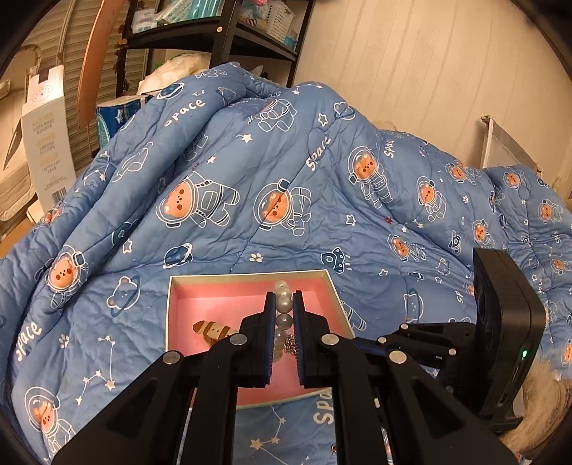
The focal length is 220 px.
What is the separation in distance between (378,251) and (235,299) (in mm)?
288

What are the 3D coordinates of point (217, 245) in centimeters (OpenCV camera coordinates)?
(-10.0, 0.7, 31.3)

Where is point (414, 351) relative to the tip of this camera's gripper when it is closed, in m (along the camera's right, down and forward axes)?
(0.102, 0.052, 0.004)

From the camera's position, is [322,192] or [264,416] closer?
[264,416]

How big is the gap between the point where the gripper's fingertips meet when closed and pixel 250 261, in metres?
0.207

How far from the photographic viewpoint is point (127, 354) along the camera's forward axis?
0.583 feet

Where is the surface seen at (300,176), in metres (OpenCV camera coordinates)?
(0.023, -0.104, 0.342)

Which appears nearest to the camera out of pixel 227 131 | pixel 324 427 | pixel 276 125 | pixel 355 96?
pixel 324 427

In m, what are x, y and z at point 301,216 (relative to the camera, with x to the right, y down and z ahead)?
(0.026, -0.040, 0.362)

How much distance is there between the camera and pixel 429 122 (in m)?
0.933

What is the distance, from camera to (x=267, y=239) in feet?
1.135

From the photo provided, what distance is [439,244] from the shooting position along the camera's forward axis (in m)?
0.459

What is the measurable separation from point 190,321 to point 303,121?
33.3 cm

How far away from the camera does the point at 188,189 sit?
266 millimetres

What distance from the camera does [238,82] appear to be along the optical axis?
38.8 cm

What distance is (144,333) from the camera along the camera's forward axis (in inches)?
8.16

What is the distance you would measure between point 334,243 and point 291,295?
0.280m

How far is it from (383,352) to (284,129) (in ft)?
1.025

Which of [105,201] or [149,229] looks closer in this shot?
[105,201]

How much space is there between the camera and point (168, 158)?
26.6 centimetres

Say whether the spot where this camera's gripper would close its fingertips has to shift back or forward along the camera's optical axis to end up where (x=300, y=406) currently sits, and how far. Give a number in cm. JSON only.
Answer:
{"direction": "forward", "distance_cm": 6.0}

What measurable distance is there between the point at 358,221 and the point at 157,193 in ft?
1.230

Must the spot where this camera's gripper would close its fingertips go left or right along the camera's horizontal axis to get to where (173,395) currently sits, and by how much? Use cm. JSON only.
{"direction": "left", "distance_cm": 3.6}

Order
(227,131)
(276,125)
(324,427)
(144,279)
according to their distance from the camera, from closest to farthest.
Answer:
(324,427) < (144,279) < (276,125) < (227,131)

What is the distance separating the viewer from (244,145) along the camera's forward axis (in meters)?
0.273

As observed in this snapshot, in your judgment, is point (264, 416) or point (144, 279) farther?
point (144, 279)

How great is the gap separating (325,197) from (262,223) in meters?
0.126
